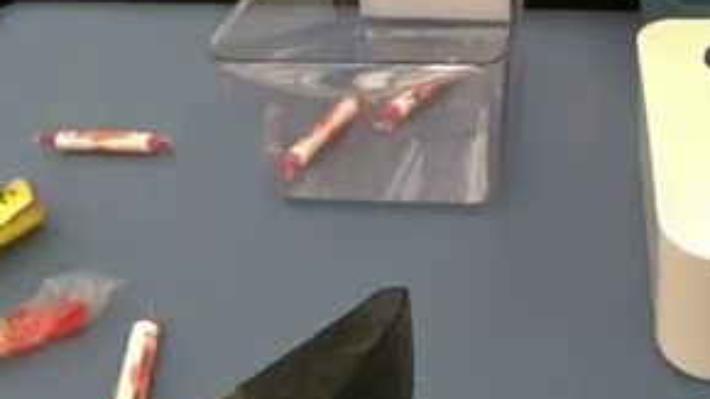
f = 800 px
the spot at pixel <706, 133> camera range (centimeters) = 44.1
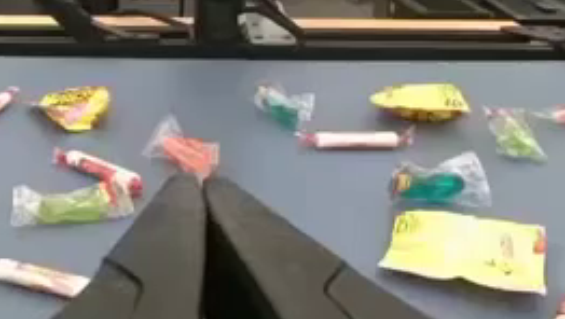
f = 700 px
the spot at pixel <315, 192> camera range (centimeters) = 49.6
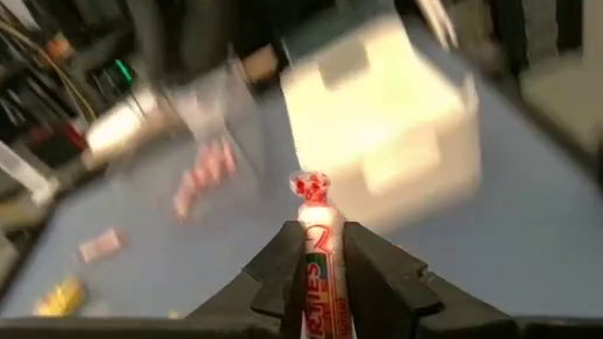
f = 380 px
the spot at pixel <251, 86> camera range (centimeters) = 62.8
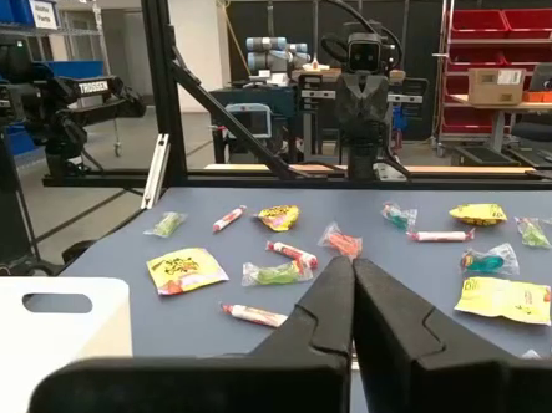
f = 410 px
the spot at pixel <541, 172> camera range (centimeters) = 73.1
